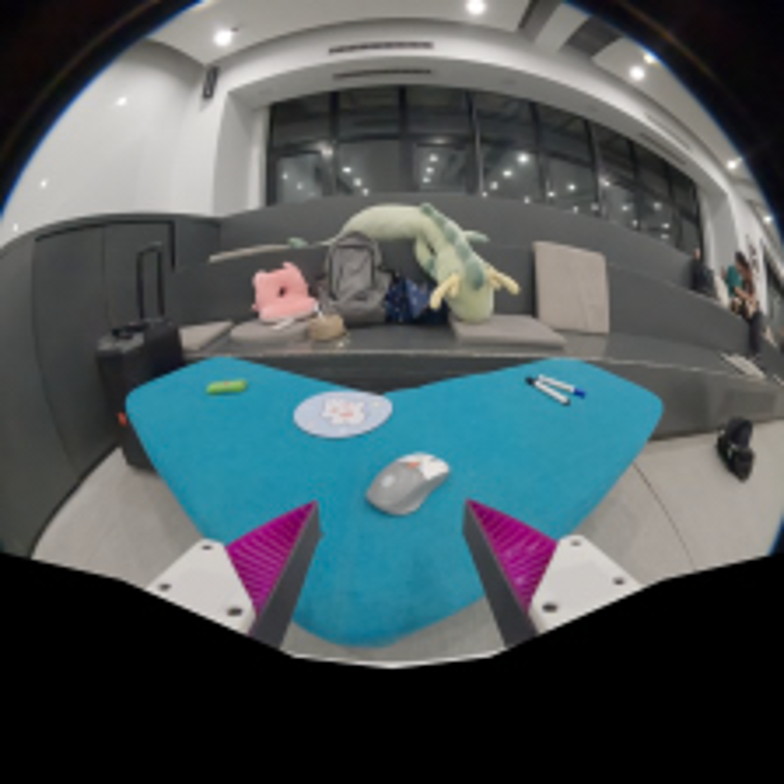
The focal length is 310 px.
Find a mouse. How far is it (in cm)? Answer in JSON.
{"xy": [404, 484], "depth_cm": 36.9}
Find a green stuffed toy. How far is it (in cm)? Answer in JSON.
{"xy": [467, 281], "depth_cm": 113.7}
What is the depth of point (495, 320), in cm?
134.6
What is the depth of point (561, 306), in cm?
135.9
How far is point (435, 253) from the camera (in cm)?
133.0
